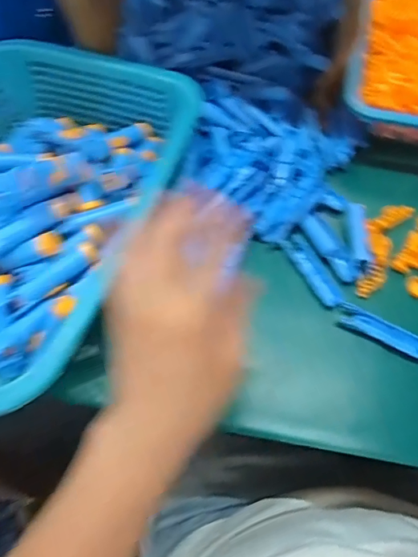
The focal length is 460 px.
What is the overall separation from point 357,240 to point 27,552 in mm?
347

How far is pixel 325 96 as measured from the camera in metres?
0.49

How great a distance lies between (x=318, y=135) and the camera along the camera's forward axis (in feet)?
1.60

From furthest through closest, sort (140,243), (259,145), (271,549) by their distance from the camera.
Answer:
(259,145) → (271,549) → (140,243)

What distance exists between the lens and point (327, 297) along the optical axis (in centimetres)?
42.5

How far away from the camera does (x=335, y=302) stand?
1.386 ft

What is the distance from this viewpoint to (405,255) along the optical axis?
44.1 centimetres

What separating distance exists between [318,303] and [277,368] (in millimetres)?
71

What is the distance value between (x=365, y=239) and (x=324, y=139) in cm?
12.7

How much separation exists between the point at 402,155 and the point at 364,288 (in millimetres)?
199

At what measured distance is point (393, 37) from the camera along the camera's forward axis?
20.03 inches

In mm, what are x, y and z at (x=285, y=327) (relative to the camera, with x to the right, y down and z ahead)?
(71, 44, 428)

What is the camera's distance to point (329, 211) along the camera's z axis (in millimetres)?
470

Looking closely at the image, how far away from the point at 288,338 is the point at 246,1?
41.4 centimetres

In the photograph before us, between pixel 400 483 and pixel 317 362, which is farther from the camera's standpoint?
pixel 400 483

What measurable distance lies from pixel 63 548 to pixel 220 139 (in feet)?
1.21

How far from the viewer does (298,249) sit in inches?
17.68

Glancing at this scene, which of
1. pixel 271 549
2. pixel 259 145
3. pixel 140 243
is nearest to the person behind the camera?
pixel 140 243

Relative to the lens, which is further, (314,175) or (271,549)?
(314,175)

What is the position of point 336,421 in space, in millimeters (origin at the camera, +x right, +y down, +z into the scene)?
(109, 120, 403)

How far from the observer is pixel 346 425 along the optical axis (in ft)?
1.32

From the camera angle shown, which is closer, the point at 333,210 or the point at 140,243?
the point at 140,243

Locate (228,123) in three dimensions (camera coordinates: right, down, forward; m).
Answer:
(0.022, -0.166, 0.474)
